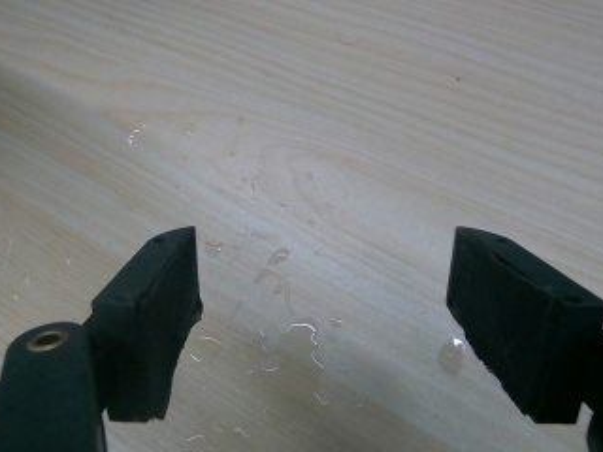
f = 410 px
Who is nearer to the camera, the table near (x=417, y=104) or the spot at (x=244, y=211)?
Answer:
the spot at (x=244, y=211)
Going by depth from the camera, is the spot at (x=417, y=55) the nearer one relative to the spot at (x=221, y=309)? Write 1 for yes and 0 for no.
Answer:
0
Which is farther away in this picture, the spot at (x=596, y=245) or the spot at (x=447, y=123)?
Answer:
the spot at (x=447, y=123)
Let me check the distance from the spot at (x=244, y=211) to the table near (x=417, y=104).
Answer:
~96 mm
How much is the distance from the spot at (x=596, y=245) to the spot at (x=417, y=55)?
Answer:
~119 mm
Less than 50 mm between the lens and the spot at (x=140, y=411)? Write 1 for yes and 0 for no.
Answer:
0
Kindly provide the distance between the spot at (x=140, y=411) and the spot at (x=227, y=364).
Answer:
~57 mm
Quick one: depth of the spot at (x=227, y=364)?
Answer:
~125 mm
